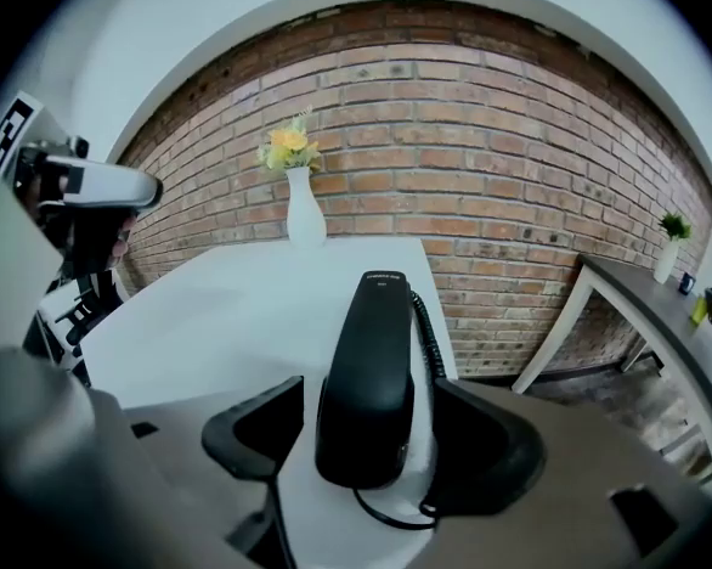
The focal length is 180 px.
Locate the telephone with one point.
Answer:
(369,372)

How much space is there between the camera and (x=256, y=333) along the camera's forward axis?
22.4 centimetres

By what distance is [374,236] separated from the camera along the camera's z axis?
50.9 centimetres

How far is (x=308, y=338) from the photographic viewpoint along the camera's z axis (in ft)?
0.69

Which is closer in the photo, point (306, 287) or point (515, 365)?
point (306, 287)

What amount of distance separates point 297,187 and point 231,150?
33.5 cm

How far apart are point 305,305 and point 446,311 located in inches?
19.56

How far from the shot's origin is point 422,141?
359mm

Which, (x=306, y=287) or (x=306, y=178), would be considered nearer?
(x=306, y=287)

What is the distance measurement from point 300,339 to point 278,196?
1.563 feet

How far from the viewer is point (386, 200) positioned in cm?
45.2

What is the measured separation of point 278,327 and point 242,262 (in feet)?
1.10

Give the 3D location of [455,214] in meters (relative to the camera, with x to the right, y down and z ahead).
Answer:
(0.258, -0.185, 0.426)

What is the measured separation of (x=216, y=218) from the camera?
23.31 inches

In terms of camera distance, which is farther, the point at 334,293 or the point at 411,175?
the point at 411,175

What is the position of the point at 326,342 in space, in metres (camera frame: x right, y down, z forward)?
(-0.034, 0.066, 0.203)

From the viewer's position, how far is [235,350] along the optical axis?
199mm

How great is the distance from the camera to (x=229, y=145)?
44.5cm
